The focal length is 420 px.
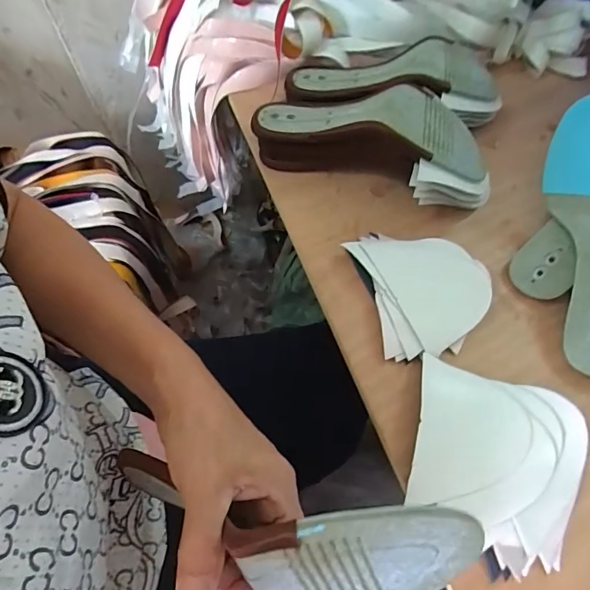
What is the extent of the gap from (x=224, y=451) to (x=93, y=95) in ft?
2.806

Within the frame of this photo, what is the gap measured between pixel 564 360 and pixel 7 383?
401mm

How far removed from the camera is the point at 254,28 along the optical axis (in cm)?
48.9

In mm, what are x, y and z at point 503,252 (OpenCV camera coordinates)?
(207, -42, 421)

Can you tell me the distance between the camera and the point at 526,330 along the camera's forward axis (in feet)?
1.243

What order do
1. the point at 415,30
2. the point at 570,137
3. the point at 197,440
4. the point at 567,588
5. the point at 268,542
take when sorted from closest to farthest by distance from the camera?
1. the point at 268,542
2. the point at 197,440
3. the point at 567,588
4. the point at 570,137
5. the point at 415,30

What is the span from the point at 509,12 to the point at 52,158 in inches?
26.96

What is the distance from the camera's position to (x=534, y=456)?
31.8 cm

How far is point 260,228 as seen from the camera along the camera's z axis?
1191mm

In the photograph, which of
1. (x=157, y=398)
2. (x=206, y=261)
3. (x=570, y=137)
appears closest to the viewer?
(x=157, y=398)

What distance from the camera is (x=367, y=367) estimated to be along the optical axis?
0.364 meters

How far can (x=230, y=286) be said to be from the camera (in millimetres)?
1143

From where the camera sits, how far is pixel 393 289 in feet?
1.243

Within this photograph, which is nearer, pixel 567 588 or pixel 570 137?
pixel 567 588

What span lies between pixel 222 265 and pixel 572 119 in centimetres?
90.7

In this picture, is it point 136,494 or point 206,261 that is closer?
point 136,494

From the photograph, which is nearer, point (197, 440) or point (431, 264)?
point (197, 440)

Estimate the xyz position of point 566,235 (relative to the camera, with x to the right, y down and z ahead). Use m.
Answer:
(0.252, -0.055, 0.394)

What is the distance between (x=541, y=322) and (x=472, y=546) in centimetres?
26.7

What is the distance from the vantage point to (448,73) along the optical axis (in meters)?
0.432

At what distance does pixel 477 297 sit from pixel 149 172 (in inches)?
35.33

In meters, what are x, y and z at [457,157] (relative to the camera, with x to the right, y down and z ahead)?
(0.151, -0.128, 0.394)

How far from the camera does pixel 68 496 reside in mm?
216
